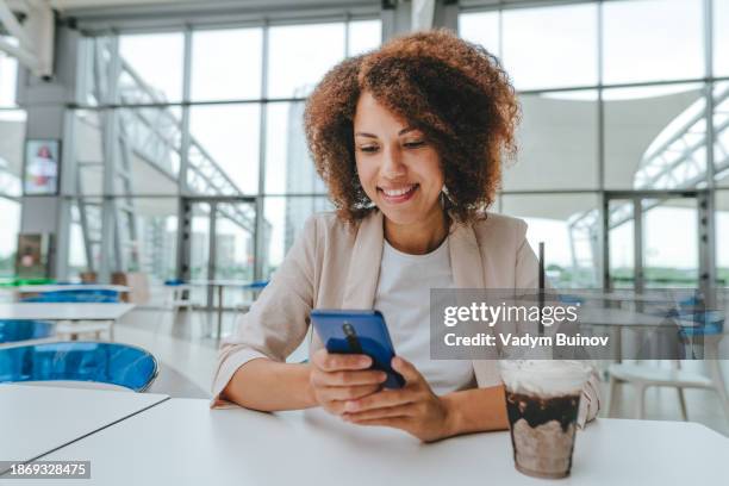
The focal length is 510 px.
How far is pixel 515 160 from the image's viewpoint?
4.60 feet

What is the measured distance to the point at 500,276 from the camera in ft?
3.89

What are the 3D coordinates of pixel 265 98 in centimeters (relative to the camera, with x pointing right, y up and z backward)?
(-171, 249, -880)

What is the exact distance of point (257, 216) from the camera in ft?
29.0

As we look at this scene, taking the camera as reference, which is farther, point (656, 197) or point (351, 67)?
point (656, 197)

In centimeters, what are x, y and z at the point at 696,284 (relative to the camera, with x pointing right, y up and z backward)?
(452, -56, -697)

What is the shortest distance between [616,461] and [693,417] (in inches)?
135

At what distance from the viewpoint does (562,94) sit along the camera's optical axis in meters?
7.74

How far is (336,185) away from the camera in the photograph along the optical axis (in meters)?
1.40

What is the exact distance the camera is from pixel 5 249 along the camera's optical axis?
375 inches

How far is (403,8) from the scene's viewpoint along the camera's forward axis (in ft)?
28.0

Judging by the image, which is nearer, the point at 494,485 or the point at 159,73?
the point at 494,485

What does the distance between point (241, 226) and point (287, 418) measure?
27.4 ft

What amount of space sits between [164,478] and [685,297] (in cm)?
236

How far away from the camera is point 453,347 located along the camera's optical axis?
117 centimetres

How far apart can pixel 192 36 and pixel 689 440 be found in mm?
9998

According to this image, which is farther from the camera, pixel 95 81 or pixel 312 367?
pixel 95 81

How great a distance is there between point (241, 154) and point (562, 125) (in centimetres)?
525

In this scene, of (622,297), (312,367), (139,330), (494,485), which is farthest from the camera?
(139,330)

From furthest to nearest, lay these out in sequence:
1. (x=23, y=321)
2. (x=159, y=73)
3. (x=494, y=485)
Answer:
(x=159, y=73), (x=23, y=321), (x=494, y=485)

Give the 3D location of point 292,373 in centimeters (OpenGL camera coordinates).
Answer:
(-13, -23, -92)

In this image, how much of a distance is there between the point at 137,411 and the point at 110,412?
0.15ft

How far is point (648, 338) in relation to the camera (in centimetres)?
257
